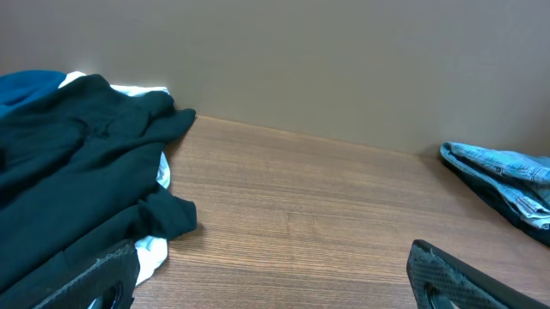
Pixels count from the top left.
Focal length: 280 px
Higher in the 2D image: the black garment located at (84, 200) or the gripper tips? The black garment located at (84, 200) is higher in the 2D image.
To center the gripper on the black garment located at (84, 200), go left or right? Left.
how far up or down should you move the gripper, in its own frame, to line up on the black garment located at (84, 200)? Move the gripper 8.5 cm down.
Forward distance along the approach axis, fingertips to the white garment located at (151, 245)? Approximately 14.4 cm.
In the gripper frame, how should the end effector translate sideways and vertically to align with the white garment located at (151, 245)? It's 12.7 cm to the left and 13.7 cm down in the gripper's frame.
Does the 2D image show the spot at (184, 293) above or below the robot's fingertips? In the 2D image, the spot at (184, 293) is below the robot's fingertips.
